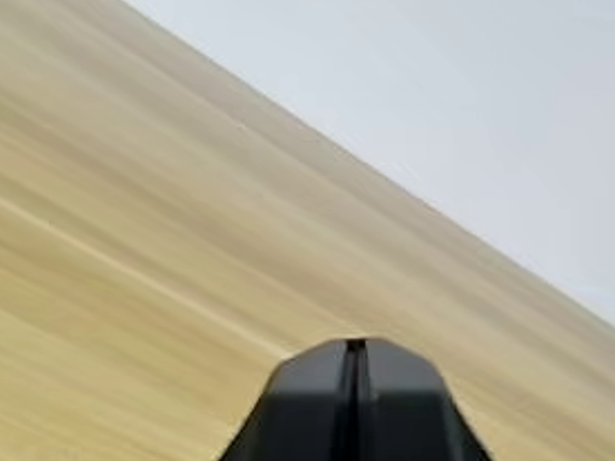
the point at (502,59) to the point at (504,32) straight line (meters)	0.022
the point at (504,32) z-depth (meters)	0.589
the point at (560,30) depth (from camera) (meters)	0.588
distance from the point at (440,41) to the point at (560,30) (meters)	0.105
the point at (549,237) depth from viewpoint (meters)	0.664
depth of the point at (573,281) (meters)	0.681
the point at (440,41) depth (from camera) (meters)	0.594
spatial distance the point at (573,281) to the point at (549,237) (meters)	0.059
